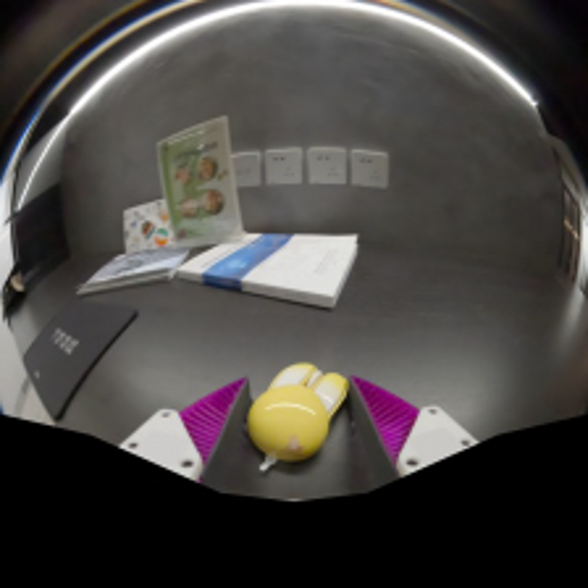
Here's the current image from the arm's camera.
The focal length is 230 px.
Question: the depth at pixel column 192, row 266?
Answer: Close to 40.5 centimeters.

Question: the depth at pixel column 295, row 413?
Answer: Close to 13.0 centimeters.

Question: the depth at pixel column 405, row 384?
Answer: Close to 19.4 centimeters.

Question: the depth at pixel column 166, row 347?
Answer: Close to 24.6 centimeters.

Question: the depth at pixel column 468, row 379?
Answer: Close to 18.2 centimeters.

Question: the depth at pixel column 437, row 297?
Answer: Close to 32.7 centimeters.

